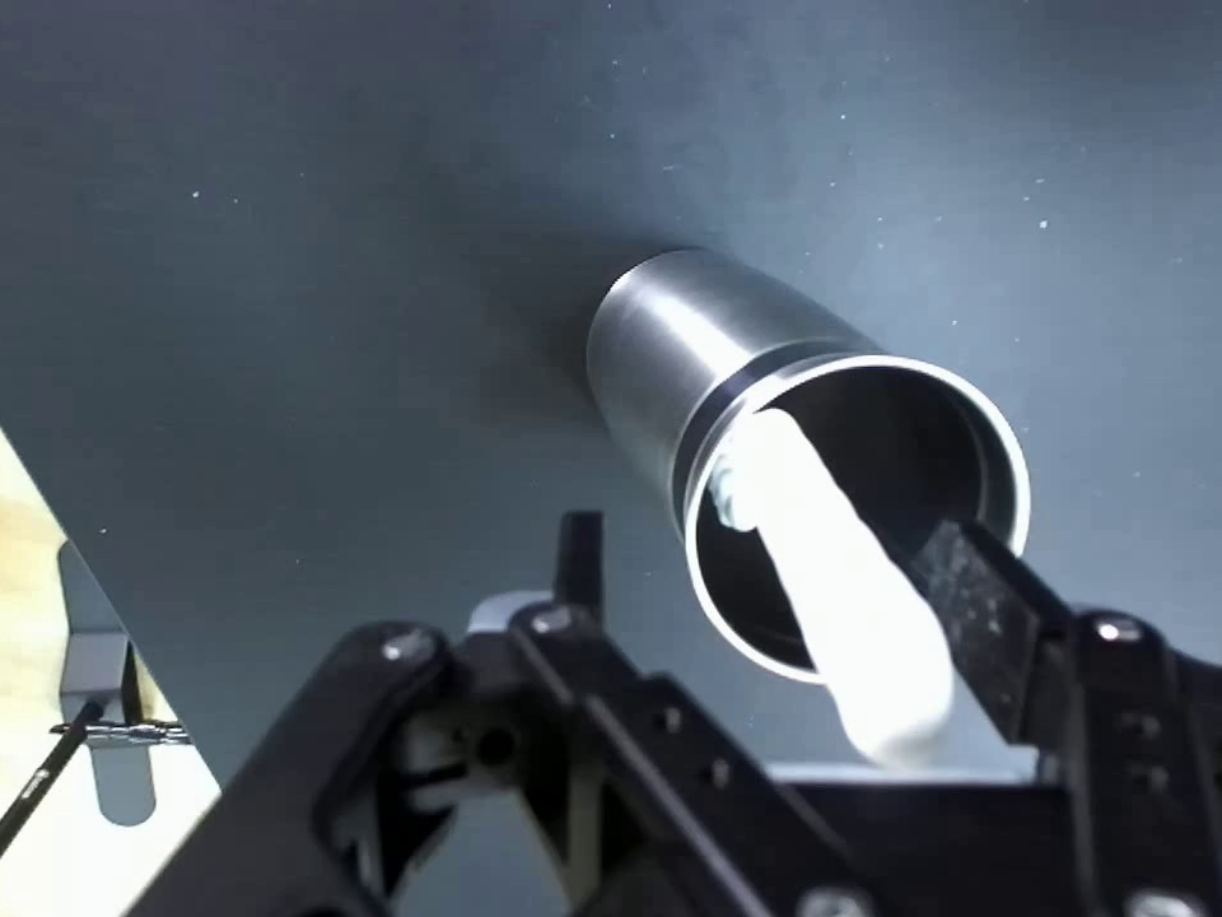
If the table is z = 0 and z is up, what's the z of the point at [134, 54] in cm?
0.0 cm
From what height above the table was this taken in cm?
43.2 cm
